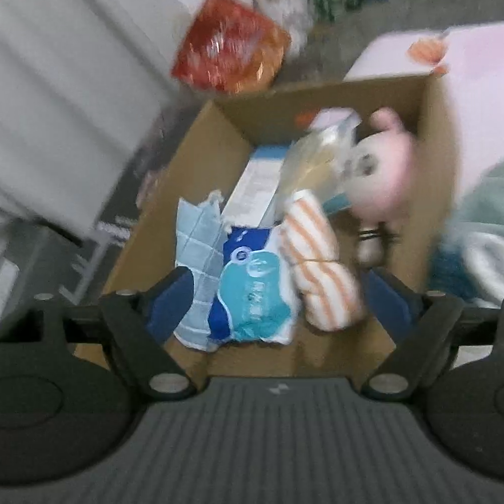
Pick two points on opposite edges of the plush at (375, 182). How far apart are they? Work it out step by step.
True size ≈ 15.1 cm
Edges: (359, 263), (391, 109)
Apparent size = √((391 - 359)² + (263 - 109)²) = 157 px
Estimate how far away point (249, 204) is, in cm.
44.6
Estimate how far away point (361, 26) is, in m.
1.38
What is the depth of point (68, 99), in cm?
116.0
